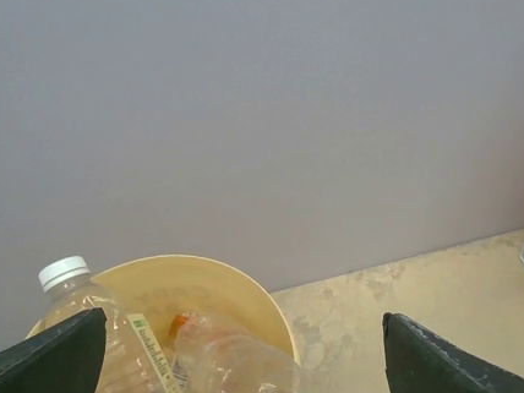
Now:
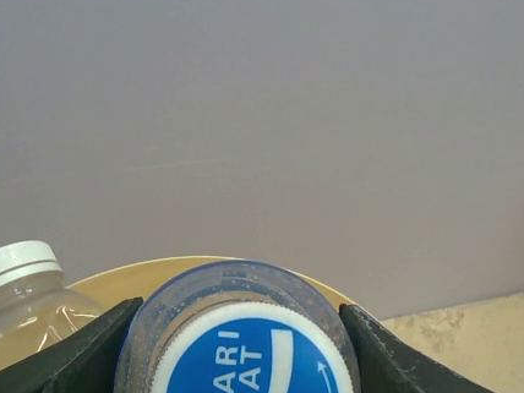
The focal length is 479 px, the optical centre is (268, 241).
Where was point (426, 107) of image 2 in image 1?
[332, 125]
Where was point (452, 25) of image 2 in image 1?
[338, 69]
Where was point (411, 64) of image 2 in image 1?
[312, 99]
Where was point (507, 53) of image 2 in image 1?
[391, 79]
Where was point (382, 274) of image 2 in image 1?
[328, 243]
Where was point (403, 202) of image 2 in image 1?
[331, 192]
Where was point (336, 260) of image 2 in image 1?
[286, 237]
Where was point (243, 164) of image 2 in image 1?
[197, 182]
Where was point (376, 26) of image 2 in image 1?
[277, 80]
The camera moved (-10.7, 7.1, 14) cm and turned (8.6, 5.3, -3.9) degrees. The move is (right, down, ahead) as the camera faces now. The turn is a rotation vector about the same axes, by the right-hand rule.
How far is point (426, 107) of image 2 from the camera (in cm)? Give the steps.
Same point in image 1: (332, 125)
Lens distortion: small
With the camera's turn undone = (332, 125) rotated by (-8.6, -5.3, 3.9) degrees = (291, 203)
Disparity in x = 291 − 426 = -135 px
Pixels from centre = 291 − 268 = 23 px
Depth = (focal length × move right − pixels from centre × move ahead) ÷ disparity = (479 × (-10.7) − 23 × 14) ÷ (-135) = (-5125.3 − 322) ÷ (-135) = -5447.3 ÷ (-135) = 40.4 cm
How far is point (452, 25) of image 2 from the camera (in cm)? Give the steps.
Same point in image 1: (338, 69)
Lens distortion: small
With the camera's turn undone = (338, 69) rotated by (-8.6, -5.3, 3.9) degrees = (300, 151)
Disparity in x = 300 − 452 = -152 px
Pixels from centre = 300 − 268 = 32 px
Depth = (focal length × move right − pixels from centre × move ahead) ÷ disparity = (479 × (-10.7) − 32 × 14) ÷ (-152) = (-5125.3 − 448) ÷ (-152) = -5573.3 ÷ (-152) = 36.7 cm
